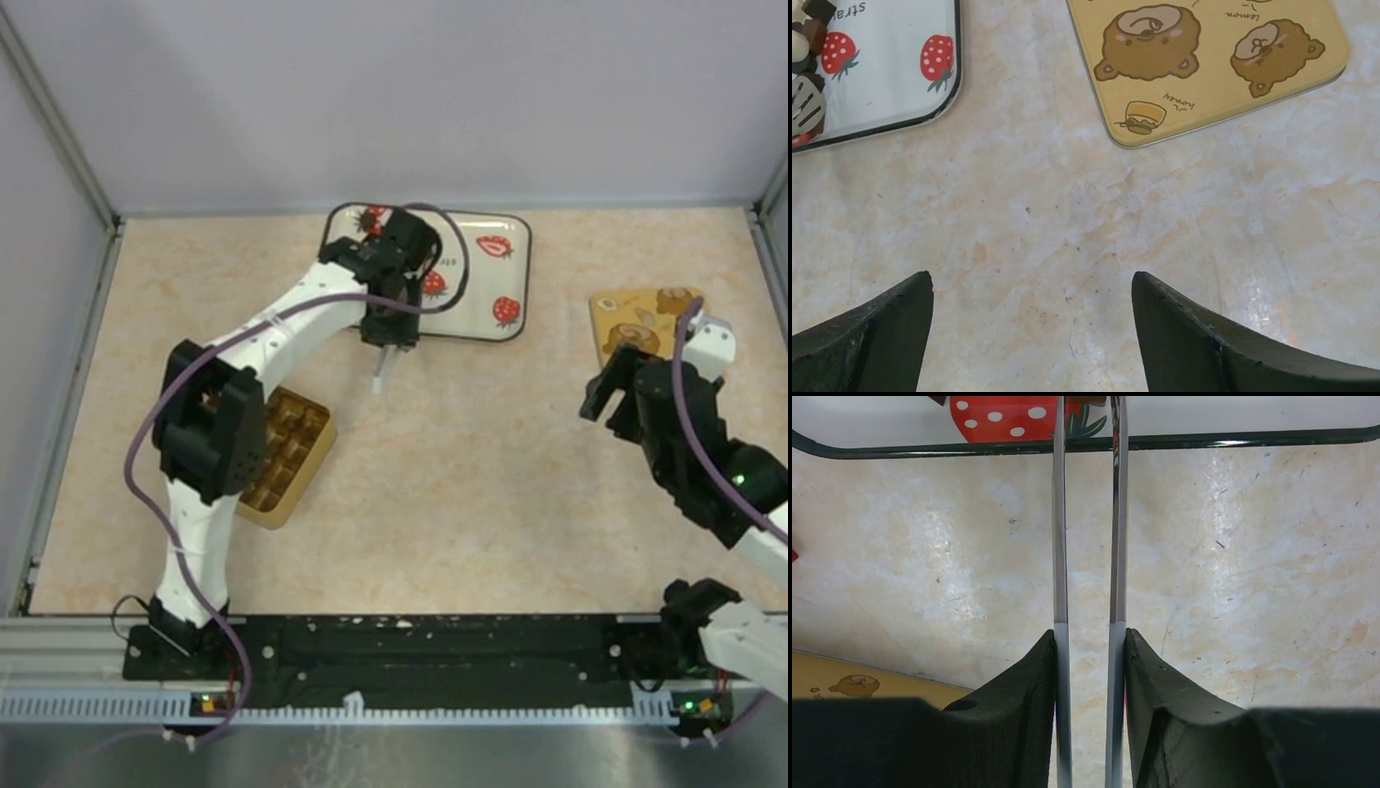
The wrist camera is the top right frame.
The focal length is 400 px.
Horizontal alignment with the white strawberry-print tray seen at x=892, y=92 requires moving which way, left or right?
Left, that's it.
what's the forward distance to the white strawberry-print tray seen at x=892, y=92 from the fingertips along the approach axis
Looks like 288 millimetres.
